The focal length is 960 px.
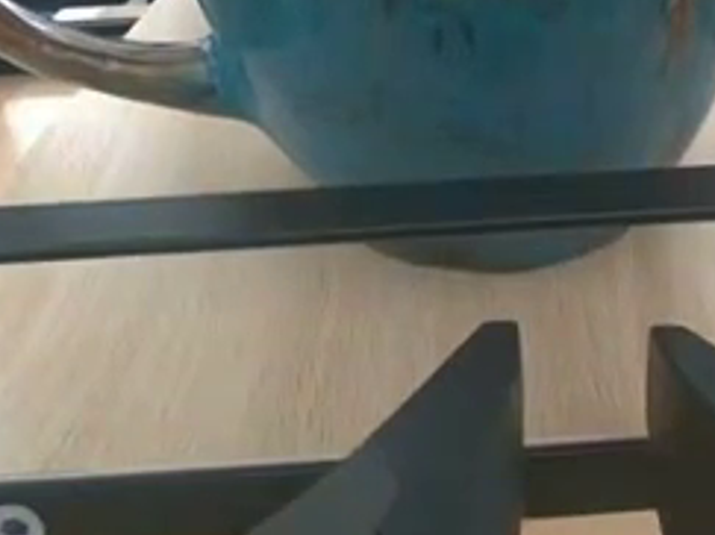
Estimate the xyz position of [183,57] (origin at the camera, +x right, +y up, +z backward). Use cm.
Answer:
(-2.7, 3.4, -15.7)

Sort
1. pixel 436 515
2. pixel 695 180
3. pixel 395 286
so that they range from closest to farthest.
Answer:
pixel 436 515, pixel 695 180, pixel 395 286

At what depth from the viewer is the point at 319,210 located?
113 millimetres

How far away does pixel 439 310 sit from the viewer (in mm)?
159

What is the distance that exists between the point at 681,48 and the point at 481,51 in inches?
1.17

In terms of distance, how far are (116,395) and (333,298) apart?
38mm

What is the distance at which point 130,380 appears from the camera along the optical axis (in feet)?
0.505

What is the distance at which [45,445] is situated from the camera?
5.60 inches

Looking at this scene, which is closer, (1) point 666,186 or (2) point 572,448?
(1) point 666,186

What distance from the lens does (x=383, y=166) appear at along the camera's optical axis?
141 millimetres

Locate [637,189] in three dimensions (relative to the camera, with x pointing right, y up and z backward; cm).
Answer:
(3.3, 0.9, -10.8)

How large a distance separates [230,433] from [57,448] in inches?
0.96

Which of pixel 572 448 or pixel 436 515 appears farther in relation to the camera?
pixel 572 448

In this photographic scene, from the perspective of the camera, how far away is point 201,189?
0.623 feet

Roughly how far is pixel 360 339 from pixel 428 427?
75 mm

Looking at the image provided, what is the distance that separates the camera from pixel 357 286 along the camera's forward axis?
0.168m

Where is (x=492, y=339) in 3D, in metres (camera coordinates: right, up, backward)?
(0.015, -0.008, -0.103)

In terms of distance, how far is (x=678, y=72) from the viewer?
0.132 meters

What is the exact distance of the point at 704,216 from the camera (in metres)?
0.104

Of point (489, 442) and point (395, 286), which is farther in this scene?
point (395, 286)

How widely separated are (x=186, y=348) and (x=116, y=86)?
4.4 cm

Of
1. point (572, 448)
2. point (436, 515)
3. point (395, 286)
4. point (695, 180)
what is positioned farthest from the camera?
point (395, 286)

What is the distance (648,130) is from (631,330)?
0.104ft
